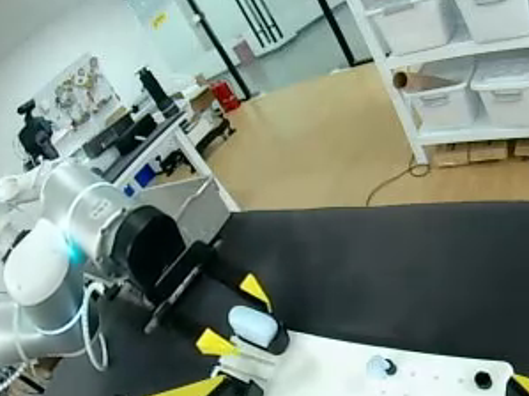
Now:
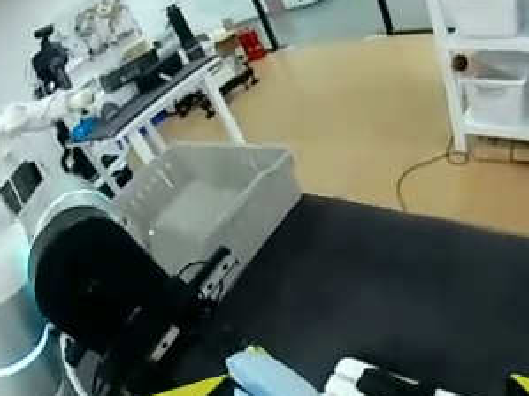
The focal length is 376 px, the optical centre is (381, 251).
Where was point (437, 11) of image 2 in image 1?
[372, 36]
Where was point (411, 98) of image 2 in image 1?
[374, 122]
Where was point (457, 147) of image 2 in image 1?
[418, 160]
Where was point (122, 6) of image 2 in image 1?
[98, 74]
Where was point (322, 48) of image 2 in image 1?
[292, 90]
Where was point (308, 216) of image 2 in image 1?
[234, 227]
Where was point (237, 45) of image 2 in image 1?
[212, 98]
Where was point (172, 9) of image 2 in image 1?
[143, 73]
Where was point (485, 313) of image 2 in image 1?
[348, 270]
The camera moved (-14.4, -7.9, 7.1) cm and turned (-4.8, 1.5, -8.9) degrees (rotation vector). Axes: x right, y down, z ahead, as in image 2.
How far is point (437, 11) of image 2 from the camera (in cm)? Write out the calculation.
In image 1: (372, 36)
Lens distortion: too large to triangulate
Depth by eye ≈ 122.2 cm
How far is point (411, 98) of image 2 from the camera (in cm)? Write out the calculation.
In image 1: (374, 122)
Lens distortion: too large to triangulate
Depth by eye ≈ 222.4 cm
